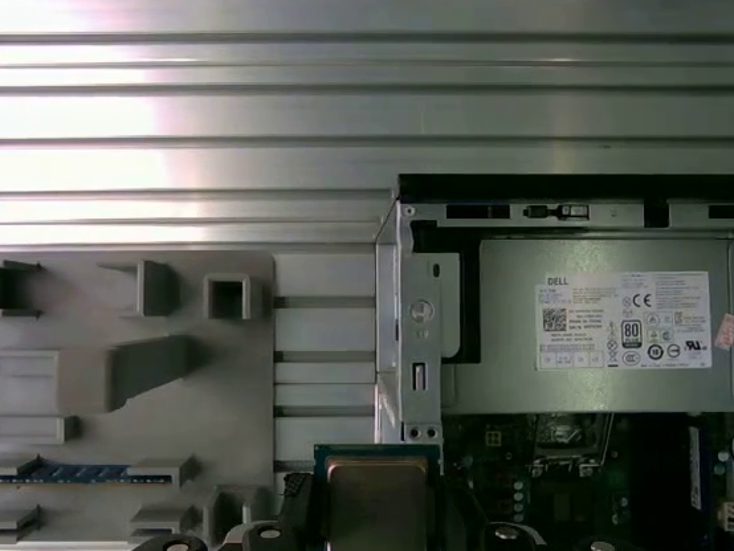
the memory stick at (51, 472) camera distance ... 14 inches
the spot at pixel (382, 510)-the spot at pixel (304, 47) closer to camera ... The spot at pixel (382, 510)
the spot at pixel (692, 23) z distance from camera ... 16 inches
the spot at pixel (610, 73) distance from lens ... 16 inches
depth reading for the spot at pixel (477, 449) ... 14 inches
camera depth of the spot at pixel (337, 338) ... 15 inches
